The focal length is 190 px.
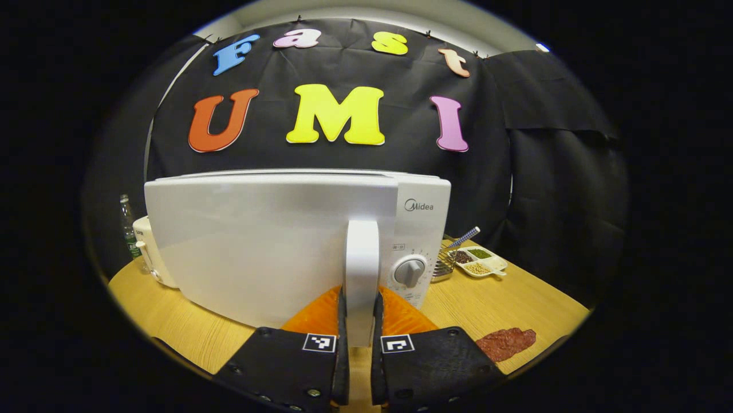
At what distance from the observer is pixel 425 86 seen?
22.56 inches

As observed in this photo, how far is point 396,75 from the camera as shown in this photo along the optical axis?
552 mm

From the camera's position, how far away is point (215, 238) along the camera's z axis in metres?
0.128

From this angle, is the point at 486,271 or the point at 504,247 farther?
the point at 504,247

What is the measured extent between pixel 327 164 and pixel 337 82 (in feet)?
1.227

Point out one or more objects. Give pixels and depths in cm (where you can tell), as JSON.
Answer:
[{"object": "small wire basket", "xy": [442, 265]}, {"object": "white box-shaped microwave oven", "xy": [269, 240], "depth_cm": 13.3}, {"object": "light wooden desk", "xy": [504, 298], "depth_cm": 25.2}, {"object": "clear plastic bottle", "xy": [127, 232]}, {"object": "grey round dial", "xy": [410, 272]}]

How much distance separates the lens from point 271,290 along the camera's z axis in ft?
0.483

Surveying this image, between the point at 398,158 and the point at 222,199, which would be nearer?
the point at 222,199

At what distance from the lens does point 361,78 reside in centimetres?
53.8

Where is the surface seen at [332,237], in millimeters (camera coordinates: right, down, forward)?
(-24, 24, 137)

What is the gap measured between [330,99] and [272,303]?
0.676 m

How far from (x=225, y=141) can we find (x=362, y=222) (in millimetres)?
660

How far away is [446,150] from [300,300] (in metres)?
0.705

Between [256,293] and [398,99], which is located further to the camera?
[398,99]

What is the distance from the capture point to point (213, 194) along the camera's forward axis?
11.7 cm

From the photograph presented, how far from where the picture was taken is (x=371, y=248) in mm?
118

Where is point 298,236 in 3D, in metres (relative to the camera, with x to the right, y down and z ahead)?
(-0.051, 0.024, 0.134)

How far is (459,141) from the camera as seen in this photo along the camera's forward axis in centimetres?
62.6
